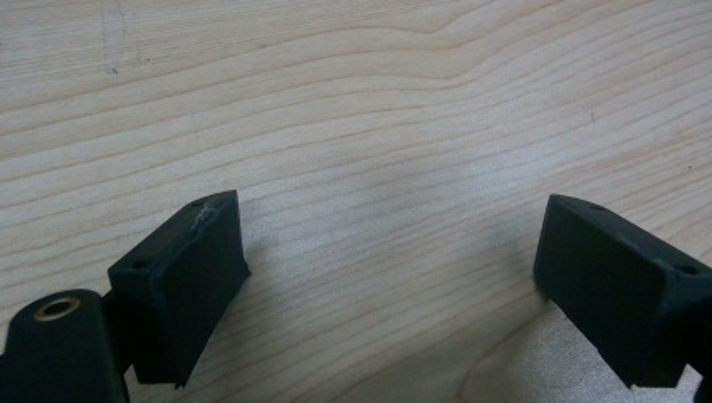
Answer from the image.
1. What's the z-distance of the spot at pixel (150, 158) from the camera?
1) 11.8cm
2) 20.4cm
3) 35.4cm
1
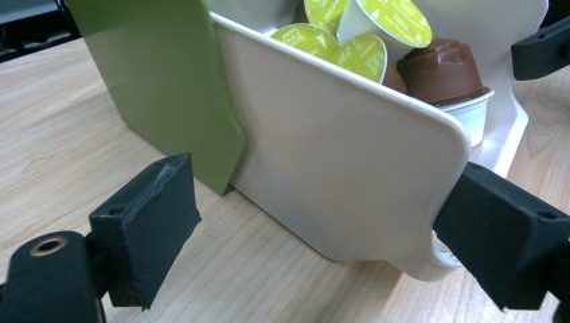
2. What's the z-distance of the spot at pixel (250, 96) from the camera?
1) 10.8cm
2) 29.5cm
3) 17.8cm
1
